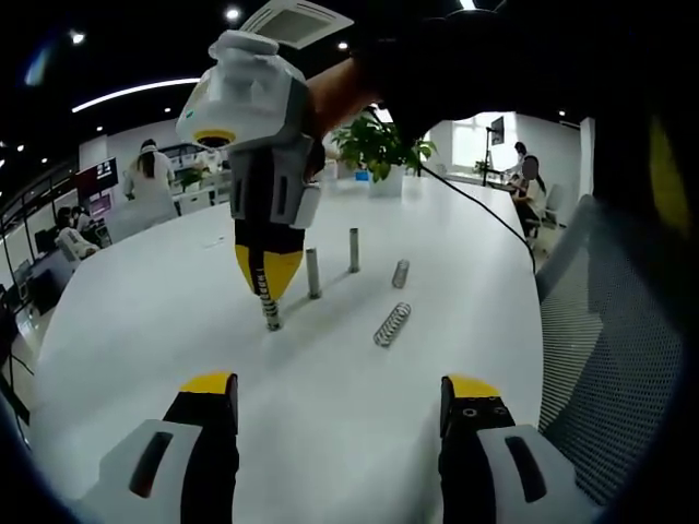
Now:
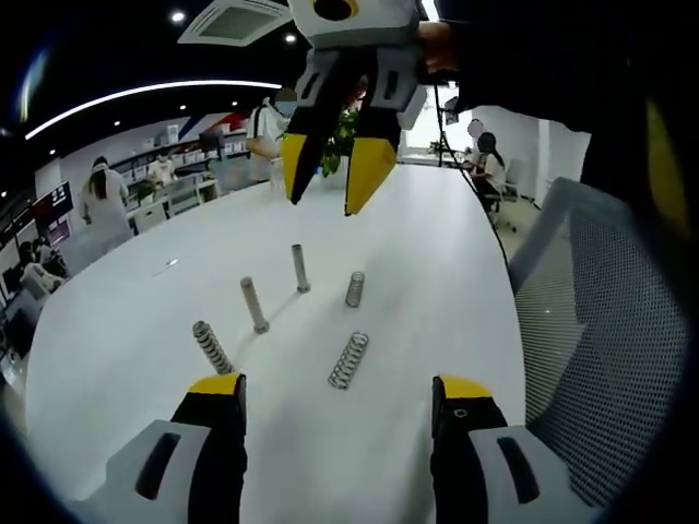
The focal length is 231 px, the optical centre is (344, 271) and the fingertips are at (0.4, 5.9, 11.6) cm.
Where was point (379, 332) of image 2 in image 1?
[420, 308]
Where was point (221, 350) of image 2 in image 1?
[277, 306]
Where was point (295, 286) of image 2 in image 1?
[347, 266]
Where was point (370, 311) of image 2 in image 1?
[413, 292]
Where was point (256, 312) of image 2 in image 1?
[313, 278]
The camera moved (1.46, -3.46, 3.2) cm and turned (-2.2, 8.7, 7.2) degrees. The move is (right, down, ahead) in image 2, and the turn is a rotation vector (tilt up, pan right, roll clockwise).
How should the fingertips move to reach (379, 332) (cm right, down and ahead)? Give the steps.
Same point in image 1: (420, 308)
Lens distortion: small
Without the rotation = (420, 308) rotated by (2.2, -8.7, -7.2) degrees = (386, 290)
Parallax in y = 290 − 332 = -42 px
Pixels from centre = 290 − 271 = 19 px
Depth = (focal length × move down − pixels from centre × move ahead) ÷ parallax = (231 × (-3.46) − 19 × 3.2) ÷ (-42) = (-799.26 − 60.8) ÷ (-42) = -860.06 ÷ (-42) = 20.5 cm
Right of the camera ≈ 3.2 cm
Down from the camera ≈ 5.6 cm
Offset = (right, down, depth) − fingertips = (3.2, 5.6, 20.5) − (0.4, 5.9, 11.6) = (2.8, -0.3, 8.9) cm
Is that point where the fingertips would close? no
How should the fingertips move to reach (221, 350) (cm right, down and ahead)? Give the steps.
Same point in image 1: (277, 306)
Lens distortion: too large to triangulate
Estimated depth ≈ 16.1 cm
Right of the camera ≈ -10.1 cm
Down from the camera ≈ 6.5 cm
Offset = (right, down, depth) − fingertips = (-10.1, 6.5, 16.1) − (0.4, 5.9, 11.6) = (-10.5, 0.6, 4.5) cm
Is that point where the fingertips would close? no
